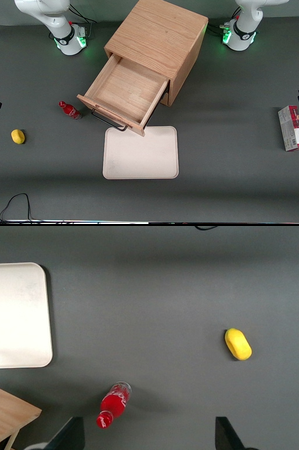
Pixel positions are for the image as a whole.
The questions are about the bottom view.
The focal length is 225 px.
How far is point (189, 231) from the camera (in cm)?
56.1
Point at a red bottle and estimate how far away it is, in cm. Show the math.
Pixel: (112, 406)
Edge pixels: (102, 399), (124, 410)
Span in pixels = √((124 - 102)² + (410 - 399)²) = 25 px
Actual span ≈ 5.4 cm
Distance = focal length · actual span / span in pixels = 225 · 5.4 / 25 = 48.6 cm
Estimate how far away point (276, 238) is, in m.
0.564
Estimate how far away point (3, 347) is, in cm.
59.2
